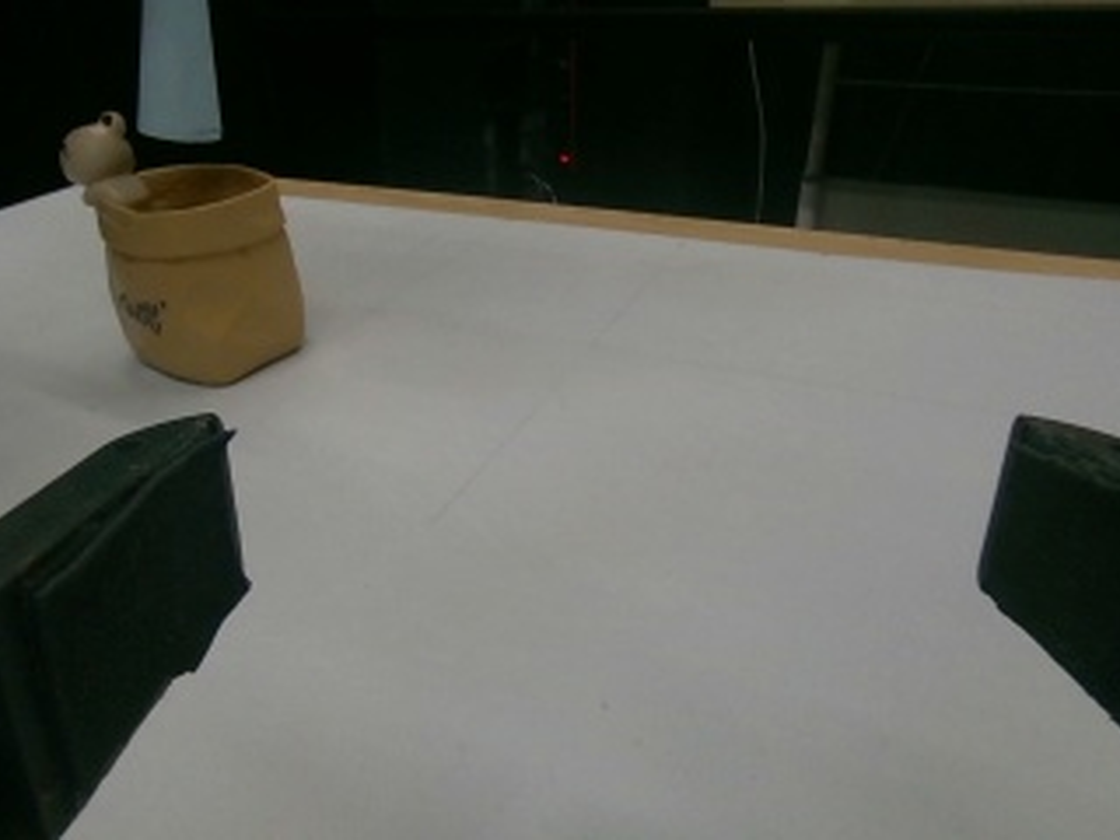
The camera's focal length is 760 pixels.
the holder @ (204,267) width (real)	75 mm.
